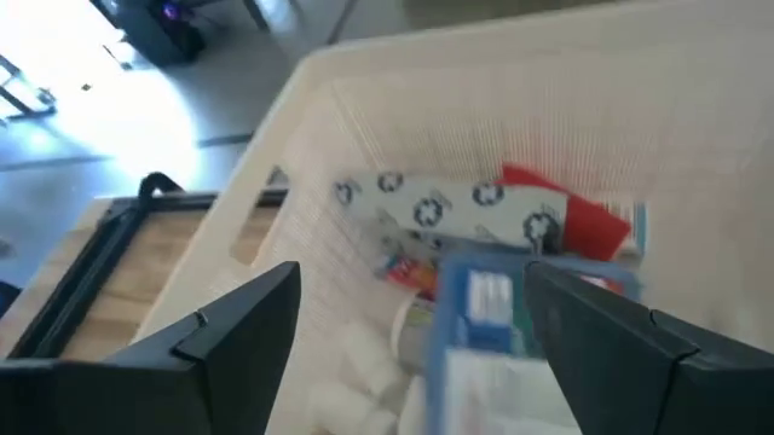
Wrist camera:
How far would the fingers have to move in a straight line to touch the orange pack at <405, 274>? about 11.2 in
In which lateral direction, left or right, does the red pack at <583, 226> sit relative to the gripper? right
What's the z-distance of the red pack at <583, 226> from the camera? about 11.3 in
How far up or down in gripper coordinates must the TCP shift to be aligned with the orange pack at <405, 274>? 5.3 in down
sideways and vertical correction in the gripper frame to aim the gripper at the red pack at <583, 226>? 5.2 in right, 2.0 in down
